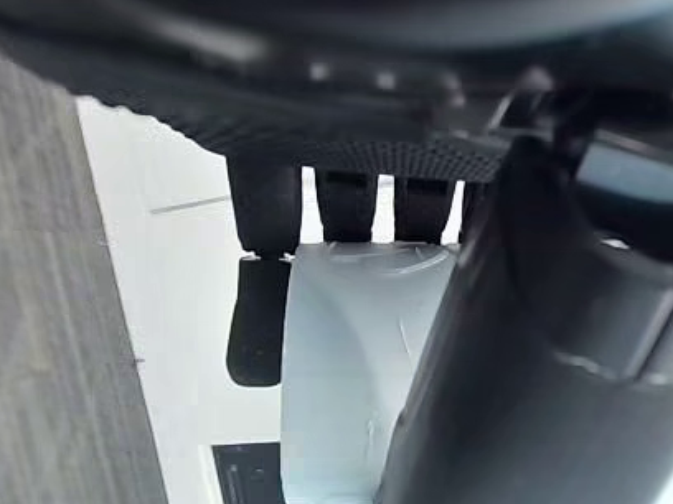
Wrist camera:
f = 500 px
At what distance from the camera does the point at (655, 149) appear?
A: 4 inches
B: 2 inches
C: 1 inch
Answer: B
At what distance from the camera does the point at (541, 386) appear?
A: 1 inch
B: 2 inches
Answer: B
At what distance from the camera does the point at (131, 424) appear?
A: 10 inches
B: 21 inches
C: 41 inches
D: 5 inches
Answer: C
